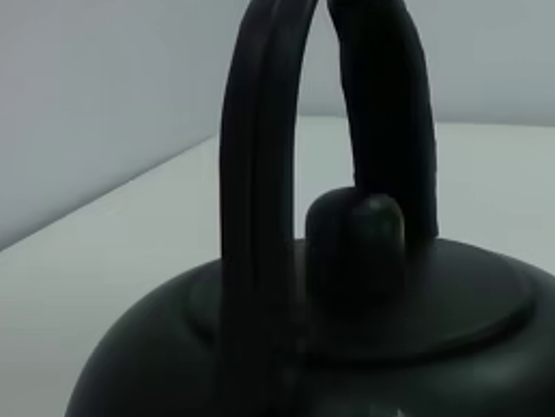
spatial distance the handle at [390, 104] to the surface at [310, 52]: 53.3cm
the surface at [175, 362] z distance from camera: 26.0cm
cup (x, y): no cup in view
